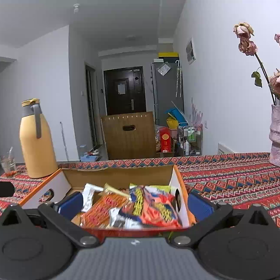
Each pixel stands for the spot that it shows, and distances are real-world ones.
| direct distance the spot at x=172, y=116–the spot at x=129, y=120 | 1.66 m |
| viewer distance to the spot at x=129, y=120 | 1.19 m |
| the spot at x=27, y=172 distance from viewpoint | 0.59 m |
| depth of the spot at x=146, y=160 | 0.62 m |
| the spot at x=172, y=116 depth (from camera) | 2.70 m |
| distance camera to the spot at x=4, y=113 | 2.58 m |
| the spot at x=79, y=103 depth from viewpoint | 2.98 m |
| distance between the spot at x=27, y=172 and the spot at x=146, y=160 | 0.55 m |
